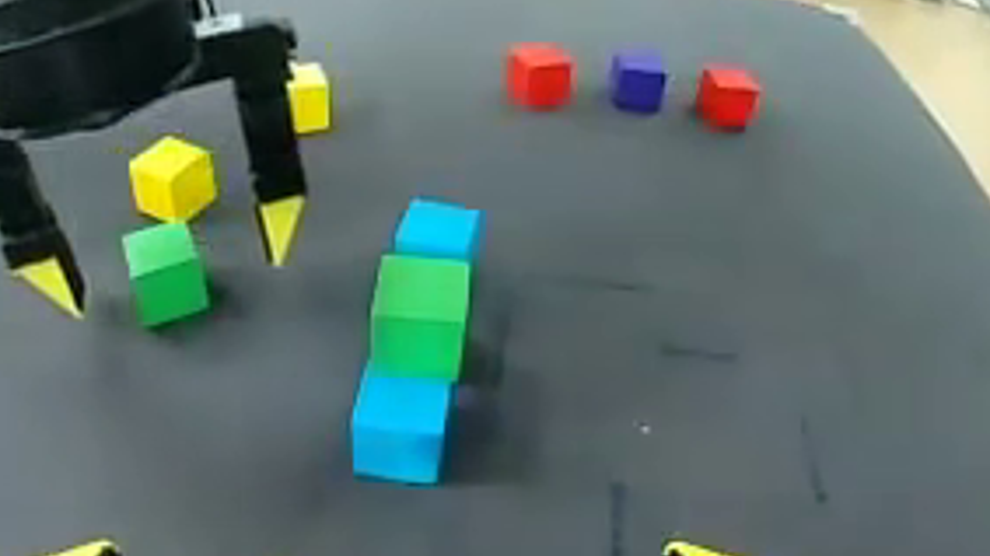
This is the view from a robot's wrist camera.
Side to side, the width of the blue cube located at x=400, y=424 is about 2.8 cm.
